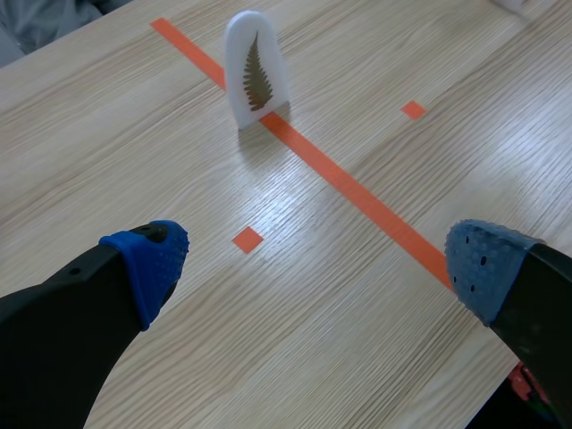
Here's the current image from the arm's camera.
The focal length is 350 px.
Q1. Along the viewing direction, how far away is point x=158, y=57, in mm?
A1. Around 414 millimeters.

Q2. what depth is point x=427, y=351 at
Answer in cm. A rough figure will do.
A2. Around 26 centimeters.

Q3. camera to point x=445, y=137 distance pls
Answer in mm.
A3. Around 341 millimeters.

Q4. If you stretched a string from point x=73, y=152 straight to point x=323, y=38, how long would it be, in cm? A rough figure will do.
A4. Around 30 centimeters.

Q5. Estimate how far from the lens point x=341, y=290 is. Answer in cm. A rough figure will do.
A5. Around 28 centimeters.

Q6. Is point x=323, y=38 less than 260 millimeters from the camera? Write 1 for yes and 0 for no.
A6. 0

